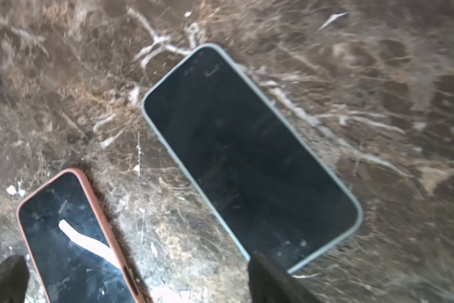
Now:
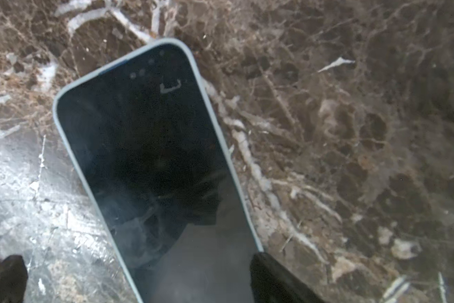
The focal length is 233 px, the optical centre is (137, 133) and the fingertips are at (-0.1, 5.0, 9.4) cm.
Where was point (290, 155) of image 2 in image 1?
[324, 92]
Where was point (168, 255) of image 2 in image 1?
[247, 194]
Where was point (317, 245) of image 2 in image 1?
[391, 161]
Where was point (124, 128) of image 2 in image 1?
[188, 106]
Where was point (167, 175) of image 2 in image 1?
[226, 128]
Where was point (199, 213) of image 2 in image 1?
[261, 151]
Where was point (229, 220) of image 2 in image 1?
[292, 156]
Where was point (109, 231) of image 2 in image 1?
[196, 183]
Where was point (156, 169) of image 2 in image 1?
[217, 126]
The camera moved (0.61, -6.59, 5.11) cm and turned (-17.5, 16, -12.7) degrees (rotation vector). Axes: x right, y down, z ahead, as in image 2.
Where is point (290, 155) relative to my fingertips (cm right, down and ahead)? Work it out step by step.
In image 1: (324, 92)
Lens distortion: small
Corrected for the turn = (324, 92) rotated by (17.5, -16, 12.7) degrees = (255, 60)
Disparity in y = 60 − 155 = -95 px
Pixels from centre = 60 − 133 = -73 px
Depth = (focal length × move down − pixels from centre × move ahead) / disparity = (233 × (-6.59) − (-73) × 5.11) / (-95) = (-1535.47 − (-373.03)) / (-95) = -1162.44 / (-95) = 12.2 cm
Right of the camera = (x − centre x) × depth / focal length = (290 − 137) × 12.2 / 233 = 8.0 cm
Down from the camera = (y − centre y) × depth / focal length = (155 − 133) × 12.2 / 233 = 1.2 cm
From the fingertips = (right, down, depth) − fingertips = (8.0, 1.2, 12.2) − (-0.1, 5.0, 9.4) = (8.1, -3.8, 2.8) cm
Between the fingers? no
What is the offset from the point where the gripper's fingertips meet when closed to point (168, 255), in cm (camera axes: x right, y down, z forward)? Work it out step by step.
In image 1: (247, 194)
Lens distortion: small
Corrected for the turn = (247, 194) rotated by (17.5, -16, 12.7) degrees = (166, 133)
Disparity in y = 133 − 255 = -122 px
Pixels from centre = 133 − 133 = 0 px
Depth = (focal length × move down − pixels from centre × move ahead) / disparity = (233 × (-6.59) − 0 × 5.11) / (-122) = (-1535.47 − 0) / (-122) = -1535.47 / (-122) = 12.6 cm
Right of the camera ≈ 1.7 cm
Down from the camera ≈ 6.2 cm
From the fingertips = (right, down, depth) − fingertips = (1.7, 6.2, 12.6) − (-0.1, 5.0, 9.4) = (1.8, 1.2, 3.2) cm
Between the fingers? no
